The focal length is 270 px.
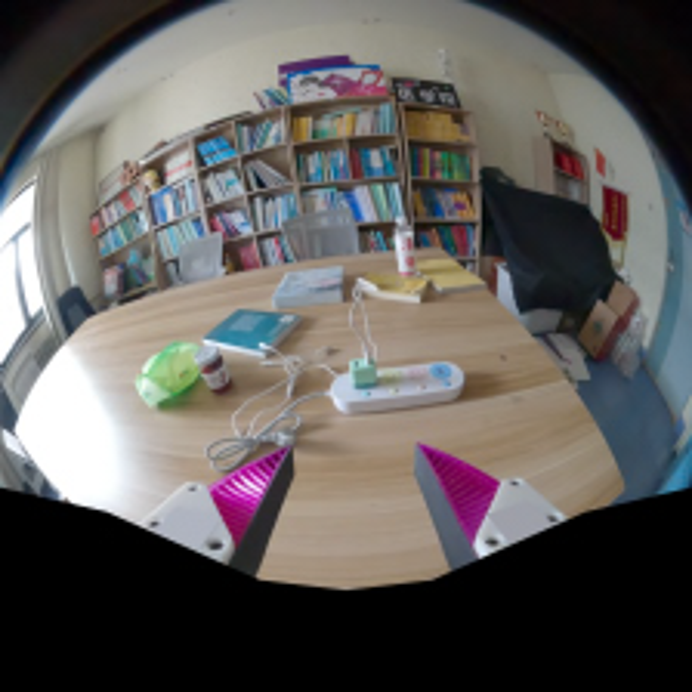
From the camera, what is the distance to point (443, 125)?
4.815 feet

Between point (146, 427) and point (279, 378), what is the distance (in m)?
0.329

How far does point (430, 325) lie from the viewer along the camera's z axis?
2.078 feet

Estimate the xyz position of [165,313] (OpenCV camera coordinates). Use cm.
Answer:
(-76.5, -13.5, 94.8)

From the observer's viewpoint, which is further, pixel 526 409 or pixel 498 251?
pixel 498 251

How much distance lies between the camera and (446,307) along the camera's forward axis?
27.46 inches

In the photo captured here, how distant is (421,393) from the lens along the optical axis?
0.423 m

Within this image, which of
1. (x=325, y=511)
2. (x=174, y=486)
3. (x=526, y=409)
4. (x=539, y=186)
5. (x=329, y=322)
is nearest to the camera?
(x=325, y=511)

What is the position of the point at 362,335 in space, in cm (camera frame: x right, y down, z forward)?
(3.9, -2.4, 63.6)

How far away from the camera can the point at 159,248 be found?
1.897 metres

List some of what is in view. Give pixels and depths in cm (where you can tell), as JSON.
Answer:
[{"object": "white cable", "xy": [254, 415]}, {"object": "small jar", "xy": [214, 369], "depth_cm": 48.0}, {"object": "round wooden table", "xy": [526, 434], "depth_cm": 34.5}, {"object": "green charger", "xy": [366, 362], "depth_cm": 43.0}, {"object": "white power strip", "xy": [403, 387], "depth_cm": 43.6}, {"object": "blue book", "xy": [251, 329], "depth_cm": 68.1}]

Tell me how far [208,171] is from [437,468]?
2.405 metres

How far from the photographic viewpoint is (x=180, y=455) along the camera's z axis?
383 millimetres

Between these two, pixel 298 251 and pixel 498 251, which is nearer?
pixel 298 251

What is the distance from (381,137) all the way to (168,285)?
2.252 meters

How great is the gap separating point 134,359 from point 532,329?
232.6cm

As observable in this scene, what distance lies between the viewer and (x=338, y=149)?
1.648 m

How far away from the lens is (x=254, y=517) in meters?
0.083
